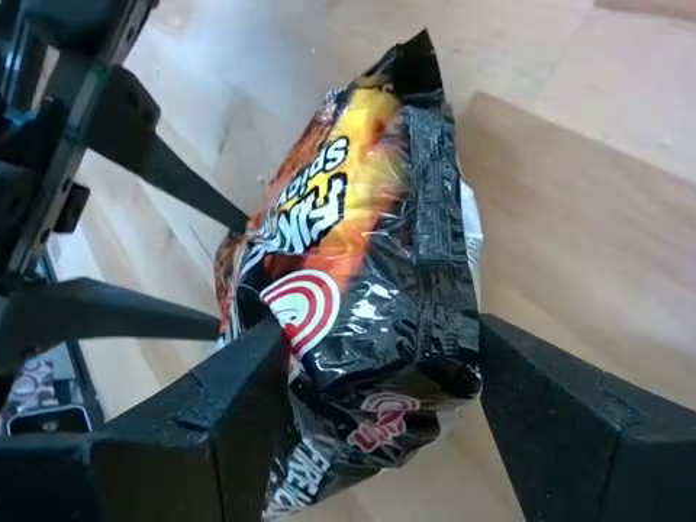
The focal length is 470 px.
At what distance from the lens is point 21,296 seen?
0.529 ft

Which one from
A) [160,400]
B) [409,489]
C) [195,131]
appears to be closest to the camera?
[160,400]

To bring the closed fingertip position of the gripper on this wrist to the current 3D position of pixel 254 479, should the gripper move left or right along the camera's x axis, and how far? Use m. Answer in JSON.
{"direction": "left", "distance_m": 0.025}

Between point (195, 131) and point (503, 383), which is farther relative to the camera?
point (195, 131)

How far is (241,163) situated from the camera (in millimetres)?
236

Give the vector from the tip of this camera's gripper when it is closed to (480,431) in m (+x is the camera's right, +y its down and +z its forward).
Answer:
(0.029, 0.030, 0.026)

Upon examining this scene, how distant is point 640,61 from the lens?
0.116m

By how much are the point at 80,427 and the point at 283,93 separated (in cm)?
24.1

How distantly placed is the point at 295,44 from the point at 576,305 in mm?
167

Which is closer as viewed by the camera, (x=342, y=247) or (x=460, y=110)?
(x=342, y=247)

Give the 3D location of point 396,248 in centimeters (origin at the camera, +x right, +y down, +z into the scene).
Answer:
(1.0, -0.3, 10.2)

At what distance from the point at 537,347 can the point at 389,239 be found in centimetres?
3.7

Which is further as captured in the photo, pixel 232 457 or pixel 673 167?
pixel 673 167

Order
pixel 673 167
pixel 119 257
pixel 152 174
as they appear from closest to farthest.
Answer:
pixel 673 167
pixel 152 174
pixel 119 257

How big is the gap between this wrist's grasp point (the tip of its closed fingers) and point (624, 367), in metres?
0.057

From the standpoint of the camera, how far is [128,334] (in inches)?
7.19

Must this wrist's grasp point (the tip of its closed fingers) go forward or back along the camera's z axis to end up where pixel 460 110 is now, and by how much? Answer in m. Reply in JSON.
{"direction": "forward", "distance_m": 0.041}

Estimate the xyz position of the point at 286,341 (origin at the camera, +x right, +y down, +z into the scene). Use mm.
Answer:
(-13, 17, 98)

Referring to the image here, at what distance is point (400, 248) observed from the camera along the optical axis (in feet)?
0.335

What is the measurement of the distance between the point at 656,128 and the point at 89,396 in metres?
0.360

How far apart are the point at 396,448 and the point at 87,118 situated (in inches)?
5.85

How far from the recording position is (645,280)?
111mm

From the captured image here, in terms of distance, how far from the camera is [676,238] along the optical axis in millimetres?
108

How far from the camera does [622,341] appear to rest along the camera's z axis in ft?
0.371

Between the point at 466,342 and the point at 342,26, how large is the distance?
5.92 inches

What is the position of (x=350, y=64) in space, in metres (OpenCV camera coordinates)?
(0.001, -0.078, 0.188)

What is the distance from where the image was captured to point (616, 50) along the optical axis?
0.120 metres
